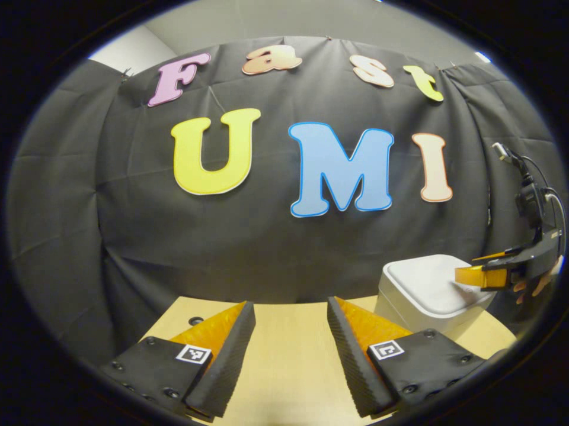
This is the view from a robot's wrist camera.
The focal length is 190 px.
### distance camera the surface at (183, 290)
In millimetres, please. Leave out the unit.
644

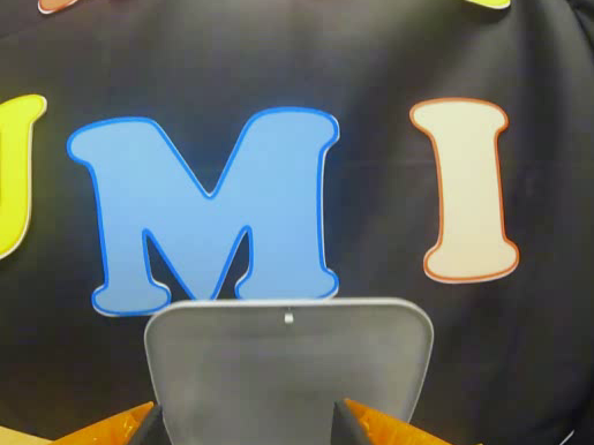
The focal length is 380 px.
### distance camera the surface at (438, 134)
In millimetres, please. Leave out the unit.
472

